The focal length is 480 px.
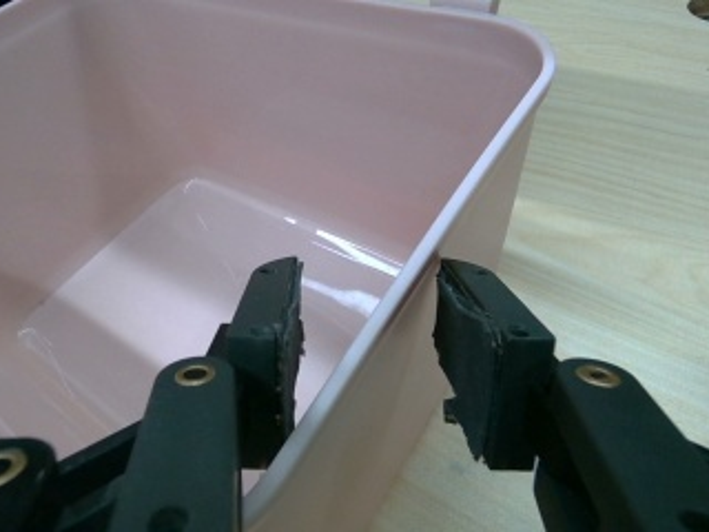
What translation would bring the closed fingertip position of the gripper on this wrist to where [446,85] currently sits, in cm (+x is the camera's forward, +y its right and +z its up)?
(6.3, 3.1, 7.2)

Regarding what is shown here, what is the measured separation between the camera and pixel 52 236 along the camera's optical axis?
0.794 ft

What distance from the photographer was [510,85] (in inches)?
6.21

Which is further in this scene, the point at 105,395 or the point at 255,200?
the point at 255,200

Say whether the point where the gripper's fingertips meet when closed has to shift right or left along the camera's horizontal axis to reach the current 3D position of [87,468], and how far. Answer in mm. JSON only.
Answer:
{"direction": "left", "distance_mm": 36}

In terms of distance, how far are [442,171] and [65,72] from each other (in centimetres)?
18.2

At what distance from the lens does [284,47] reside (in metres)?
0.199

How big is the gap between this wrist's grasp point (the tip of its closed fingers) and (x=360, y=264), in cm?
13.5

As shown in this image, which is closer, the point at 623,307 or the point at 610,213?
the point at 623,307

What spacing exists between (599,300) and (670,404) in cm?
5.1

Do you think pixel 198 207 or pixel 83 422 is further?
pixel 198 207

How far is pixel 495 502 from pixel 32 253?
0.242 metres

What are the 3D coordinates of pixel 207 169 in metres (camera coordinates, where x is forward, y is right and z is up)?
(0.290, -0.090, 0.059)

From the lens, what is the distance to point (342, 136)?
21.6 centimetres

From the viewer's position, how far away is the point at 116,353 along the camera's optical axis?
227 mm

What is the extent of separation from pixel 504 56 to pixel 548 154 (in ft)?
0.493

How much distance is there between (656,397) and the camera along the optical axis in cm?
19.6

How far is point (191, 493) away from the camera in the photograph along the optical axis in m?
0.047

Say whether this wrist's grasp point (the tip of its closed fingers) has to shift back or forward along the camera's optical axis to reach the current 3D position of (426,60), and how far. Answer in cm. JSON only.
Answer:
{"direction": "forward", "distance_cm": 6.0}

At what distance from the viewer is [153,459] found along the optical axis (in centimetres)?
5.1

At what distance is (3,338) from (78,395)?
59 mm

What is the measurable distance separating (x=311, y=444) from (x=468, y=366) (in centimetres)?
2.9

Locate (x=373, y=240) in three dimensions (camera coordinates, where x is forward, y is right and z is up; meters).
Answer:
(0.250, 0.009, 0.013)

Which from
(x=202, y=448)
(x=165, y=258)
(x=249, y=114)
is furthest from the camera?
(x=165, y=258)

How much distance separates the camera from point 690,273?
229mm

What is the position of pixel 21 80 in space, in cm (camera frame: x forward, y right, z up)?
(20.4, -14.8, 8.3)

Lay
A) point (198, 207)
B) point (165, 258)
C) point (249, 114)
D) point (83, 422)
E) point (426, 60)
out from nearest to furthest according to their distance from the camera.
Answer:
point (426, 60), point (83, 422), point (249, 114), point (165, 258), point (198, 207)
